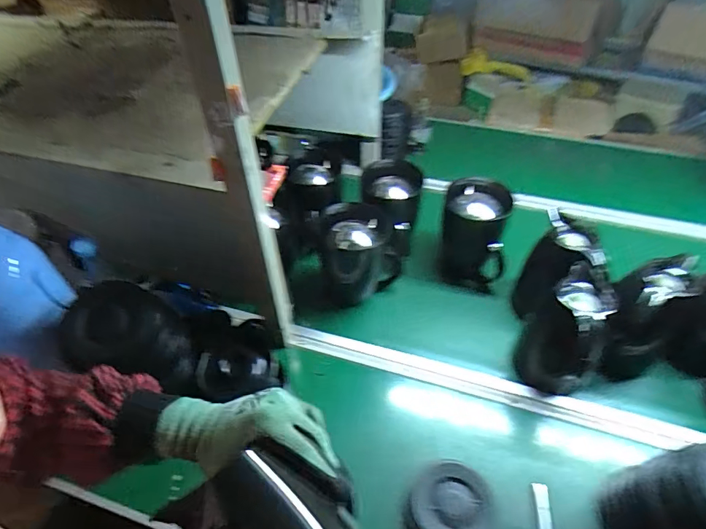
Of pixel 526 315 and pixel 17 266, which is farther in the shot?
pixel 526 315

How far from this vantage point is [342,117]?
3.462 feet

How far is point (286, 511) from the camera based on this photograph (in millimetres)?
341

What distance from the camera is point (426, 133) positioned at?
116.5cm

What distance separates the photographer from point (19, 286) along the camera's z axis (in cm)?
57.0

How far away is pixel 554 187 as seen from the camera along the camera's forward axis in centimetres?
126.4

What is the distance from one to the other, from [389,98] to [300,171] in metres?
0.398

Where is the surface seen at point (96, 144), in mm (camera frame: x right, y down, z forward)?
(-407, -190, 694)

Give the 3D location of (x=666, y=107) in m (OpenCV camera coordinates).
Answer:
(1.336, -0.671, 1.868)

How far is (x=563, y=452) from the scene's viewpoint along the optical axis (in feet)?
2.156

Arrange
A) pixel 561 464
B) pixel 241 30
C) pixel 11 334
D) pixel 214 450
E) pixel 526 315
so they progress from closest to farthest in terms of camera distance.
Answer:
pixel 214 450
pixel 11 334
pixel 561 464
pixel 526 315
pixel 241 30

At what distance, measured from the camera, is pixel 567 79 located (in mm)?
2009

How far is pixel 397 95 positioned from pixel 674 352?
860 millimetres

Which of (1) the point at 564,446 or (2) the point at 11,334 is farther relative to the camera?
(1) the point at 564,446

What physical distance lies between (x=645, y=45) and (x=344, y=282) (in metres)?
1.846

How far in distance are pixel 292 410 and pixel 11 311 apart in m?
0.427

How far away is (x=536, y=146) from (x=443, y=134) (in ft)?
0.831

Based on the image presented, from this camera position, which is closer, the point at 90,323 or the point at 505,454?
the point at 90,323

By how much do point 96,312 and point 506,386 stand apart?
630 millimetres

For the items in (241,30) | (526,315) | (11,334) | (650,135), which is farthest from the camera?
(650,135)

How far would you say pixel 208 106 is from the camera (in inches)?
18.05

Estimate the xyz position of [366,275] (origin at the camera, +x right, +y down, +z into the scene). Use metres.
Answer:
(0.026, 0.021, 0.831)

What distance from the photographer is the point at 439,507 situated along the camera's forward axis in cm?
59.1
